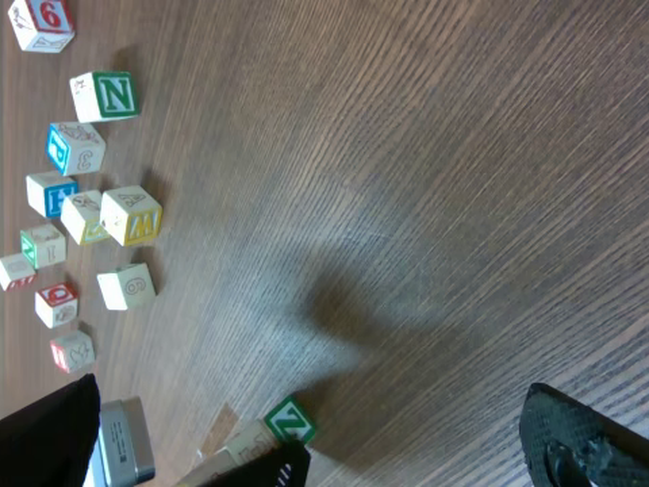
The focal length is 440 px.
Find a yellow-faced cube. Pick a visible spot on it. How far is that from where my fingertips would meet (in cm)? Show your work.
Where the fingertips would meet: at (309, 404), depth ≈ 9.5 cm
Yellow-faced cube: at (130, 217), depth ≈ 30.5 cm
Forward = object depth − fingertip depth = 30.5 − 9.5 = 21.0 cm
Right of the fingertips ≈ -12.5 cm
Down from the fingertips ≈ -5.3 cm
Distance = √(forward² + right² + down²) = √(21.0² + (-12.5)² + (-5.3)²) = 25.0 cm
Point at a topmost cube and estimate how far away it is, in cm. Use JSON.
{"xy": [46, 39], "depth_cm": 32.5}
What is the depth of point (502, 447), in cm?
21.3
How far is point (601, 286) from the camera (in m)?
0.169
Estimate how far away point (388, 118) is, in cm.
20.2
